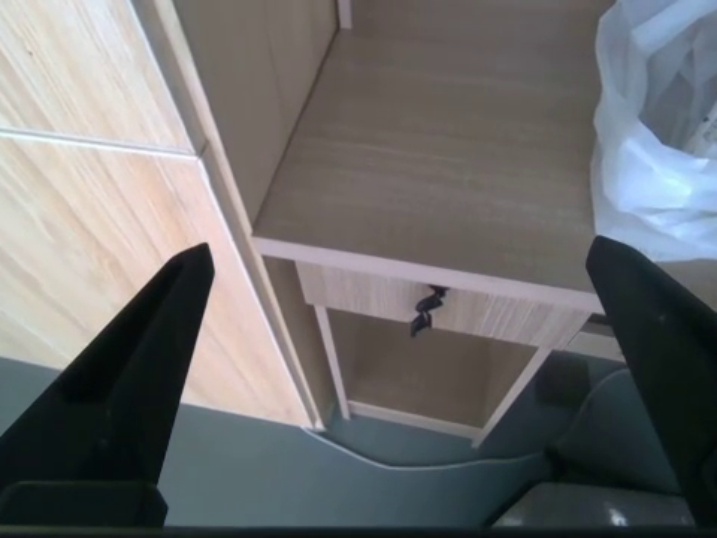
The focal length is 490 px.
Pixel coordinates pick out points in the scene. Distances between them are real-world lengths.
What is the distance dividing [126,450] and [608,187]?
40.6 centimetres

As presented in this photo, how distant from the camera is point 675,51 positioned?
0.556 m

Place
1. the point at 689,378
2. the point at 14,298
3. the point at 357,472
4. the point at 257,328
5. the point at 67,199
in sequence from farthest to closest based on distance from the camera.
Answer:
the point at 357,472 > the point at 14,298 > the point at 257,328 > the point at 67,199 > the point at 689,378

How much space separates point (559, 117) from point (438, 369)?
1.986 ft

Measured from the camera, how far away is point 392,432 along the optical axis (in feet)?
3.503

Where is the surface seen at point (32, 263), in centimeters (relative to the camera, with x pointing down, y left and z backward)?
(-0.6, 38.3, -57.0)

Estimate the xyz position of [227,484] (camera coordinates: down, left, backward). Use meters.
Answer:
(0.461, 0.277, -1.030)

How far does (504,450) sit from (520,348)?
44.3 centimetres

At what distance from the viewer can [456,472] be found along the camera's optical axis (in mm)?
1017

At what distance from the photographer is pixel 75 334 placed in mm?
779

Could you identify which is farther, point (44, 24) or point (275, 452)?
point (275, 452)

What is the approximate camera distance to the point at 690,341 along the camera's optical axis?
0.092 m

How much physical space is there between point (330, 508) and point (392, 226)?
30.09 inches

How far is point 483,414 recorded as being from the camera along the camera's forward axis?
0.961 m

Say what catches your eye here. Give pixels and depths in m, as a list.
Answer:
- shopping bag (681,165): 0.359 m

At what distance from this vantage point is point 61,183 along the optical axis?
0.412 m

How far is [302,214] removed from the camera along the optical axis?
465 mm

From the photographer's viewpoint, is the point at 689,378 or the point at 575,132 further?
the point at 575,132
